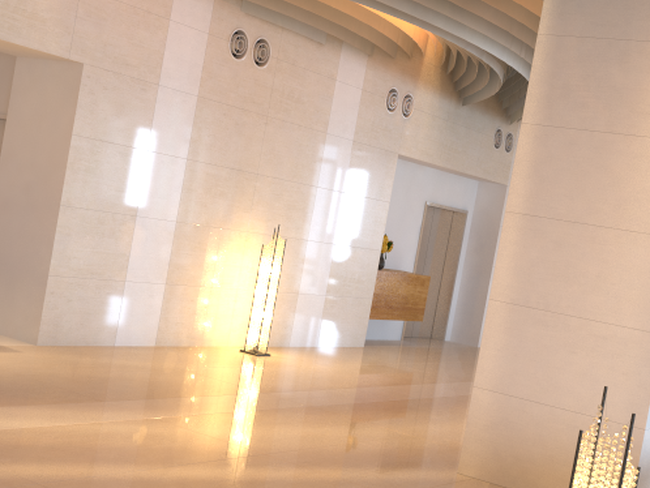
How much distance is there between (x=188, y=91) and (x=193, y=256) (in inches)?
68.1

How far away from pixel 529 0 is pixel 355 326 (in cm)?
571

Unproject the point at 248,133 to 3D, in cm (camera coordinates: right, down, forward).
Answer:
(-83, -120, 1262)

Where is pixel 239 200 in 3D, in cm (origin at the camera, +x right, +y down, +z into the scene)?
(-93, -48, 1268)

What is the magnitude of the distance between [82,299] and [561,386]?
198 inches

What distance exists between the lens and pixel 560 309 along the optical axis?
7811mm

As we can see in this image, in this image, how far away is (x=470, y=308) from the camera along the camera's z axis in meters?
18.4

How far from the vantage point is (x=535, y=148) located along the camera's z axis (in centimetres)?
801

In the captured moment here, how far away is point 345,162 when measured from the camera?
14291mm

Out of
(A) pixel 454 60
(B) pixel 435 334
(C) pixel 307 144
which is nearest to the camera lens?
(C) pixel 307 144

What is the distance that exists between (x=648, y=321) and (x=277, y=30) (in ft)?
21.4

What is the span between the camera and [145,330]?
1174cm

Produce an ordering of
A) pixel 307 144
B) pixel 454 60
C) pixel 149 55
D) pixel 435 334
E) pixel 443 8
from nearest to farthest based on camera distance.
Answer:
1. pixel 443 8
2. pixel 149 55
3. pixel 307 144
4. pixel 454 60
5. pixel 435 334

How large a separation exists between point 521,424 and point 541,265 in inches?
43.3

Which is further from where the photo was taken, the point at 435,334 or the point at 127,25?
the point at 435,334

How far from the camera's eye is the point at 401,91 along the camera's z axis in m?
15.1

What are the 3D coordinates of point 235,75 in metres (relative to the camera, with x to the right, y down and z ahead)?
(-0.95, -1.79, 12.28)

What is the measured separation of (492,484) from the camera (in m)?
7.95

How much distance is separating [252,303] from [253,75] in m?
2.48

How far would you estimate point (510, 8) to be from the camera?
1076 centimetres

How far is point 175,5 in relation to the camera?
11.4 metres

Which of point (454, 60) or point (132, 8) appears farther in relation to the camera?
point (454, 60)

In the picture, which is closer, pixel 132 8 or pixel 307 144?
pixel 132 8
